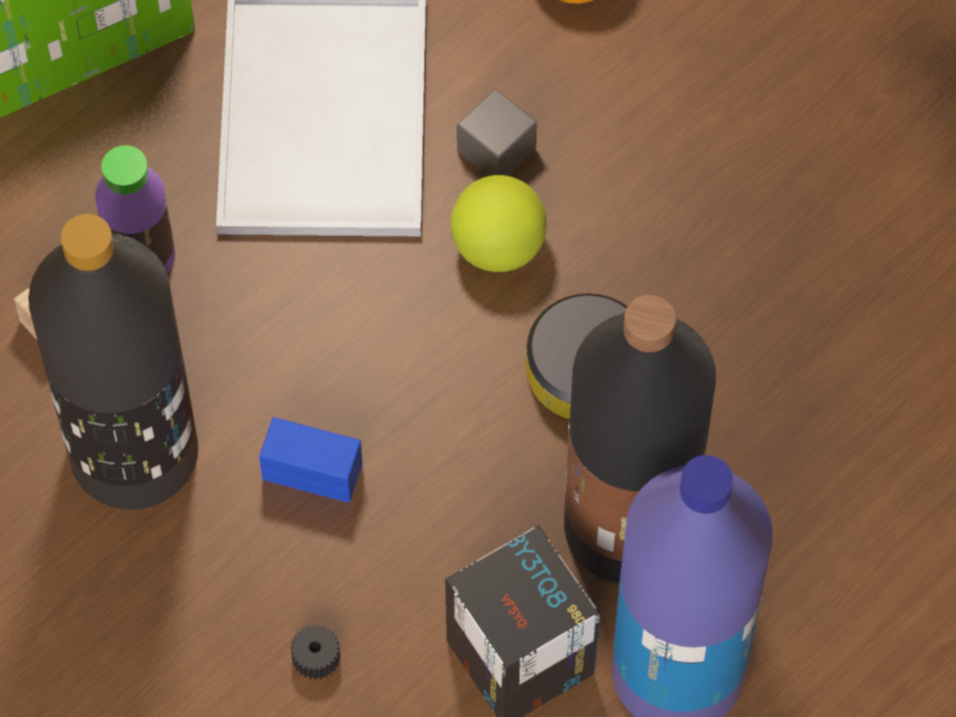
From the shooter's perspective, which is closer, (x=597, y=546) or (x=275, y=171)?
(x=597, y=546)

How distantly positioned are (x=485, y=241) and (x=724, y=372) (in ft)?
0.614

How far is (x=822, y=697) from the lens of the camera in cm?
221.8

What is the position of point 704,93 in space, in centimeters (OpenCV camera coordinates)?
(16.2, -18.9, 241.8)

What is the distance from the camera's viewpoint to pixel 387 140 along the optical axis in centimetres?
239.7

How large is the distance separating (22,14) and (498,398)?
41.8 centimetres

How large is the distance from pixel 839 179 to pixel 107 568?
0.584 m

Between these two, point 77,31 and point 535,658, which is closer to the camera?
point 535,658

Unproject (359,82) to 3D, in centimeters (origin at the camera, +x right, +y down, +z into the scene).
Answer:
(-8.5, -19.7, 241.8)

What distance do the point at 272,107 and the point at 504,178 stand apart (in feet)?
0.640

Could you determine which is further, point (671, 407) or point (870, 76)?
point (870, 76)

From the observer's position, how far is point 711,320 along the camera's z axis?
2.339 m

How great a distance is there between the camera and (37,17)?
2.324m

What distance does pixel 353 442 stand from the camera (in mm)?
2254

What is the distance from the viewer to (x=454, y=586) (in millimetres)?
2135

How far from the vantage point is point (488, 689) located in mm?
2190

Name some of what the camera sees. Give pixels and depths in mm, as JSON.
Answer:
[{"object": "bottle", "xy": [631, 422], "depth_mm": 2037}]

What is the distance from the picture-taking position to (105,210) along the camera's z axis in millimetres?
2269
